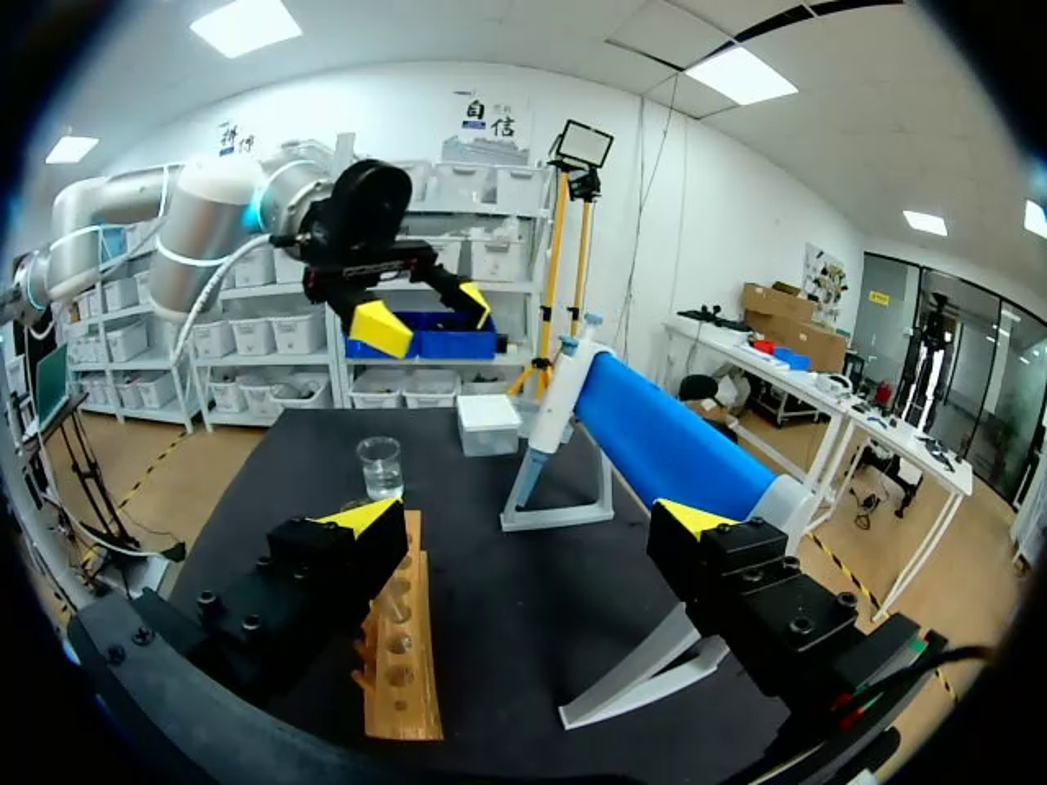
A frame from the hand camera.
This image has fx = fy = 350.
the white box vs the wooden rack nearer = wooden rack
width of the white box in scene (cm) = 11.0
the pipette depth from viewpoint (cm) = 33.9
